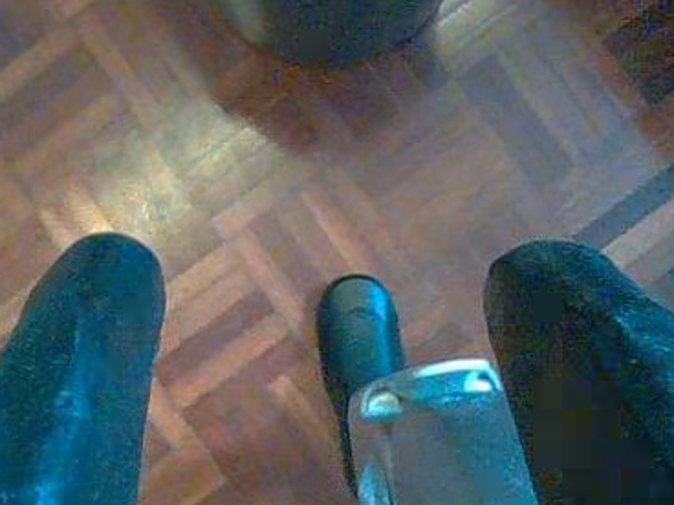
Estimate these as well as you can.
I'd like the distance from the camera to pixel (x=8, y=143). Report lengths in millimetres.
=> 640 mm
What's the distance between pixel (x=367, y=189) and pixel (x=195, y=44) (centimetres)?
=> 20.2 cm
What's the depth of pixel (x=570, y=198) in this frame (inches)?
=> 26.0 in
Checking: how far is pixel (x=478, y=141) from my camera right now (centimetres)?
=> 65.8 cm
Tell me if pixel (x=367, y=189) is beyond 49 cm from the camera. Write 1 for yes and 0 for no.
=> 1
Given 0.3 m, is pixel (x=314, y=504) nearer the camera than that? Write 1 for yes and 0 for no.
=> 0
